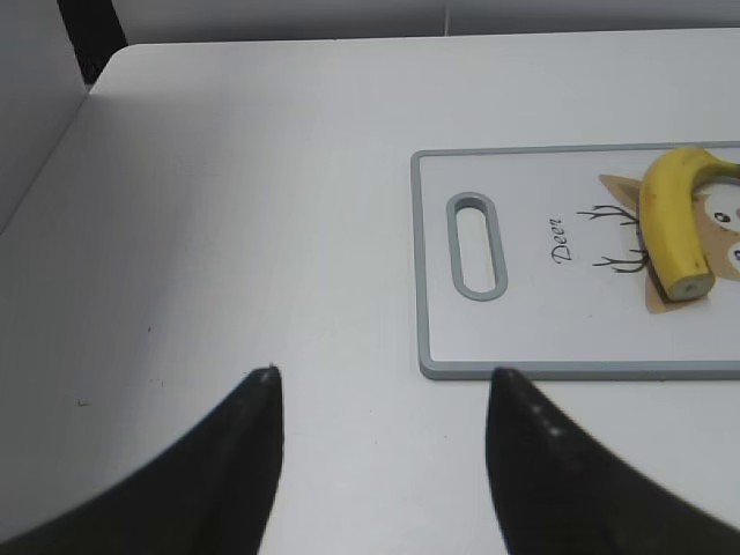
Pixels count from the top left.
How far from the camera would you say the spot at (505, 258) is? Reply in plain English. That's 442 mm.
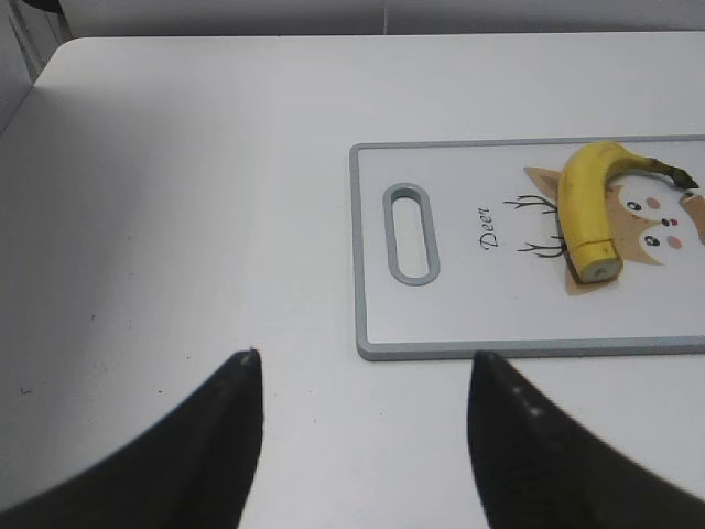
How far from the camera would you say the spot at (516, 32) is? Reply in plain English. That's 711 mm.
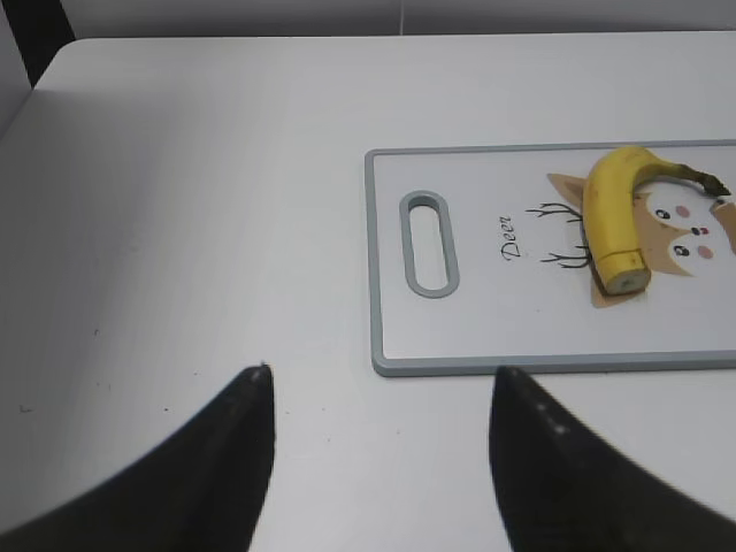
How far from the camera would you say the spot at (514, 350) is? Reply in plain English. That's 391 mm.
